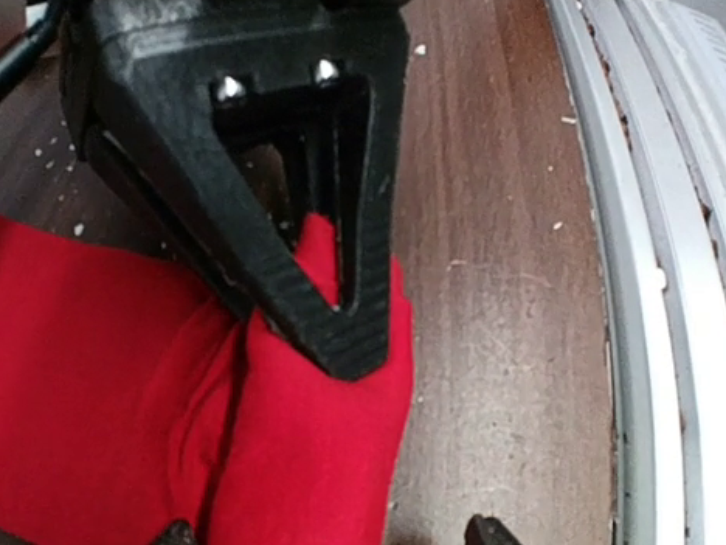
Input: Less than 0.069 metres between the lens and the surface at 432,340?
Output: No.
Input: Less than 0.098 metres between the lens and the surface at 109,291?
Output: No.
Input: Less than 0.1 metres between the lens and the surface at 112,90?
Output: Yes.
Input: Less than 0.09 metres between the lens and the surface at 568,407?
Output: No.
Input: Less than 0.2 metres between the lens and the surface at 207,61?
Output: Yes.
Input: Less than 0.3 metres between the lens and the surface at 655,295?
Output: Yes.
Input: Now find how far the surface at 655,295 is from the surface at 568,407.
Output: 0.053 metres.
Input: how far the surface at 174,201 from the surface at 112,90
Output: 0.024 metres.
